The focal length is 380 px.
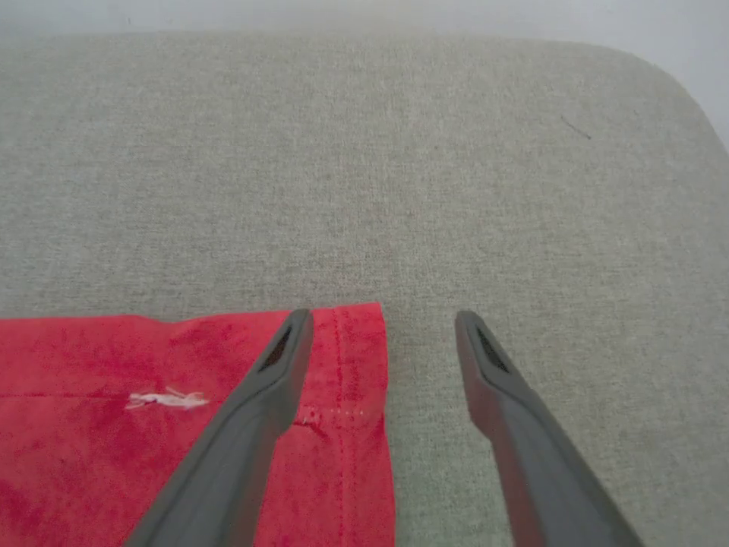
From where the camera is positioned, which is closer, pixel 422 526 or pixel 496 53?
pixel 422 526

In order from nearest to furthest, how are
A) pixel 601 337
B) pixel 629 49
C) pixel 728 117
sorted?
1. pixel 601 337
2. pixel 629 49
3. pixel 728 117

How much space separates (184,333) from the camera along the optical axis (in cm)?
13.4

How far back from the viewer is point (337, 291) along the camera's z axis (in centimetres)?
15.4

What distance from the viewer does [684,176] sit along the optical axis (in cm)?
20.1

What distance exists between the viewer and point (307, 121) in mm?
195

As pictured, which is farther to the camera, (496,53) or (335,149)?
(496,53)

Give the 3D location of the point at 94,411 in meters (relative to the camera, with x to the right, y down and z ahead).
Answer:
(-0.091, 0.047, 0.129)

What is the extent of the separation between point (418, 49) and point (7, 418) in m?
0.267

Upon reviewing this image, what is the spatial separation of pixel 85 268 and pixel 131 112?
0.295ft

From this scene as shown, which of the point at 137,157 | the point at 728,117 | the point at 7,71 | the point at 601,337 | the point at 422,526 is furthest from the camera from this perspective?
the point at 728,117

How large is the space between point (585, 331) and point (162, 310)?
0.564 feet

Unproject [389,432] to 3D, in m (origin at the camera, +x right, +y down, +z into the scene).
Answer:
(0.009, 0.057, 0.134)

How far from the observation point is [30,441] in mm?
124

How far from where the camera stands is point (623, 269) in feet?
0.552

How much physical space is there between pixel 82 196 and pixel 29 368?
0.077 m

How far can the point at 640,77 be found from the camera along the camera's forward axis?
0.791ft

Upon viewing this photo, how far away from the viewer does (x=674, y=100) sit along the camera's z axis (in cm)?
23.5

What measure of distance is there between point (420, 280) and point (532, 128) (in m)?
0.119

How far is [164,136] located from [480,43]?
7.94 inches

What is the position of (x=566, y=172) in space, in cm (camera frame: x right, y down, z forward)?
(10.6, -5.3, 19.1)

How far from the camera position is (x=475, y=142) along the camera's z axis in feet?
0.641

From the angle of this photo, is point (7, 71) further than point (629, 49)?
No
